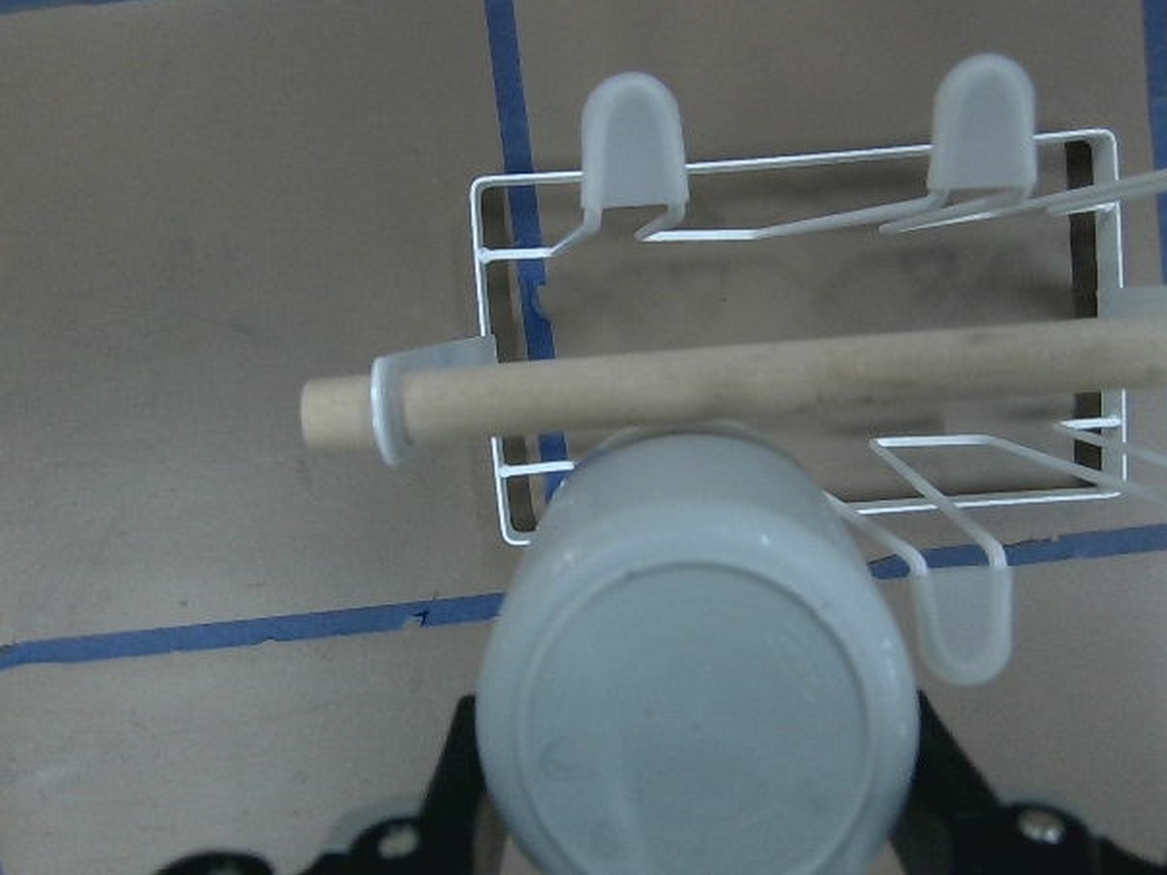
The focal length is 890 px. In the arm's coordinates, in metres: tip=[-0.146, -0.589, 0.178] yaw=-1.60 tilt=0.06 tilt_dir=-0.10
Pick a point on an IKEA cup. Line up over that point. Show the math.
IKEA cup: at (696, 665)
Spot straight below the gripper: (689, 741)
Gap right in the picture ≈ -0.001 m
Gap up in the picture ≈ 0.021 m
Picture right, in the arm's axes = (cos(yaw), sin(yaw)) = (cos(-1.60), sin(-1.60)) = (-0.029, -1.000)
Picture up, in the arm's axes = (-sin(yaw), cos(yaw)) = (1.000, -0.029)
Move = gap right × picture right + gap up × picture up = -0.001 × (-0.029, -1.000) + 0.021 × (1.000, -0.029) = (0.021, 0.000) m
New position = tip + move = (-0.146, -0.589) + (0.021, 0.000) = (-0.125, -0.589) m
Length of the move = √(0.021² + 0.000²) = 0.021 m
Lined up to begin with (within 0.02 m)? 0.021 ≥ 0.02, so no
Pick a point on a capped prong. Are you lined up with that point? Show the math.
Capped prong: at (959, 624)
Spot straight below the gripper: (689, 741)
Gap right in the picture ≈ 0.057 m
Gap up in the picture ≈ 0.014 m
Picture right, in the arm's axes = (cos(yaw), sin(yaw)) = (cos(-1.60), sin(-1.60)) = (-0.029, -1.000)
Picture up, in the arm's axes = (-sin(yaw), cos(yaw)) = (1.000, -0.029)
Move = gap right × picture right + gap up × picture up = 0.057 × (-0.029, -1.000) + 0.014 × (1.000, -0.029) = (0.012, -0.057) m
New position = tip + move = (-0.146, -0.589) + (0.012, -0.057) = (-0.134, -0.646) m
Length of the move = √(0.012² + (-0.057)²) = 0.058 m
Lined up (within 0.02 m)? 0.058 ≥ 0.02, so no
